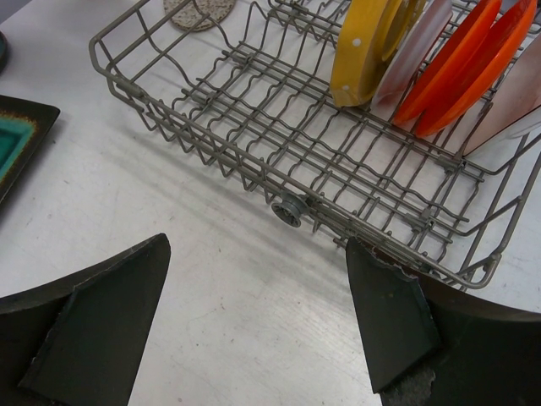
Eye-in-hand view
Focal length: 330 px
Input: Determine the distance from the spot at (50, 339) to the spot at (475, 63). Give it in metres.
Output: 0.336 m
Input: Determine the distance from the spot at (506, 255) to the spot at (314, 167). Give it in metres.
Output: 0.215 m
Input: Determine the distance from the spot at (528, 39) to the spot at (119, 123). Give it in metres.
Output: 0.553 m
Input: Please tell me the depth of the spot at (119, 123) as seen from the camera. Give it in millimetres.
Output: 424 mm
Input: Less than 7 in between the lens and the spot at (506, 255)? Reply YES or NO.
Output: NO
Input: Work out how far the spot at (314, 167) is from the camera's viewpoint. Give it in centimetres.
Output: 37.7 cm
